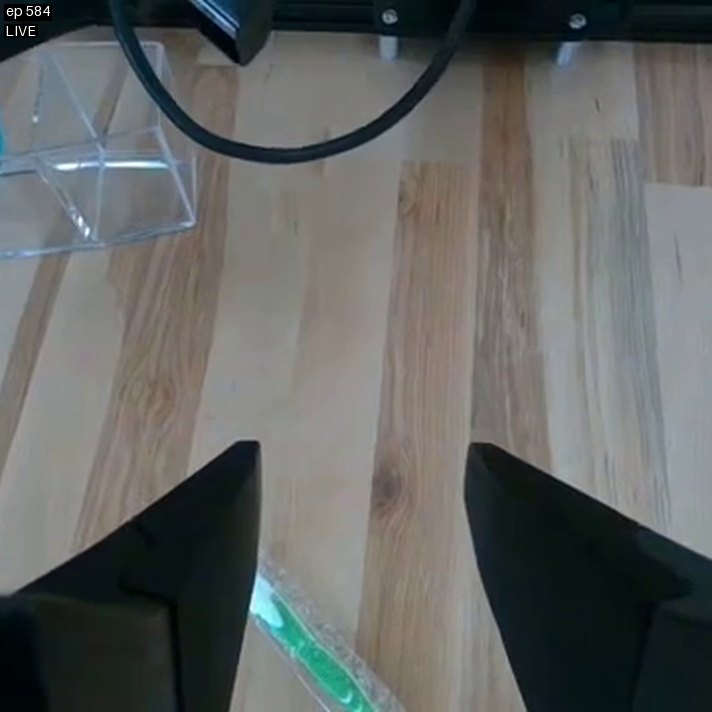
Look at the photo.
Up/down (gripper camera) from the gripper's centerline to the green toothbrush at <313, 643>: down
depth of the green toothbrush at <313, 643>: 10.4 inches
